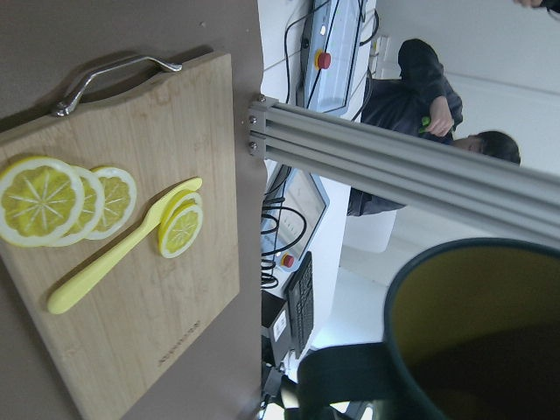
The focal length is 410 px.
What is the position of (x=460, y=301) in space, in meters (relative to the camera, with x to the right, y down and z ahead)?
(0.069, 0.034, 0.156)

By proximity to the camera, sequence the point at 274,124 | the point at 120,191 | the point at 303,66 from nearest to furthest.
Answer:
the point at 120,191
the point at 274,124
the point at 303,66

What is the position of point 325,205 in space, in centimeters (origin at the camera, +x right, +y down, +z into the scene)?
(11.5, -1.9, 104.8)

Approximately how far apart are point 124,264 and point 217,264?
0.154 m

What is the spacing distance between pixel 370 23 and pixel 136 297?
87.4 cm

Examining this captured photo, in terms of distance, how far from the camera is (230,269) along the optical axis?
52.2 cm

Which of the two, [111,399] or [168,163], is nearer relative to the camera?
[168,163]

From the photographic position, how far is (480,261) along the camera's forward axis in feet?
0.490

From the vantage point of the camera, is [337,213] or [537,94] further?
[537,94]

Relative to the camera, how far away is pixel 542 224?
35.5 centimetres

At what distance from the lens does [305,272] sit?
1.109 meters

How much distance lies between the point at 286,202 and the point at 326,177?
0.400m

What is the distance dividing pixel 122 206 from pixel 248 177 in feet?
0.691

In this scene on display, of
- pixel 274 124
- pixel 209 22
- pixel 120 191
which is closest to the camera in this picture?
pixel 120 191

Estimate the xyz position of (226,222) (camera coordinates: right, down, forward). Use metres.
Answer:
(-0.063, 0.012, 0.473)

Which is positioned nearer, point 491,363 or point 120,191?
point 491,363

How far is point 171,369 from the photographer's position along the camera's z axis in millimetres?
511

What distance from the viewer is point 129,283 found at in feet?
1.189

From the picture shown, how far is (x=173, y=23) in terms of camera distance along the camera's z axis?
330 millimetres

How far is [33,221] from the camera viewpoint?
0.252 m

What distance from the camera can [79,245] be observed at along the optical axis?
0.979 ft

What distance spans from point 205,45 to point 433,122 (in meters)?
1.115

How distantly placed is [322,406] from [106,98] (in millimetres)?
265
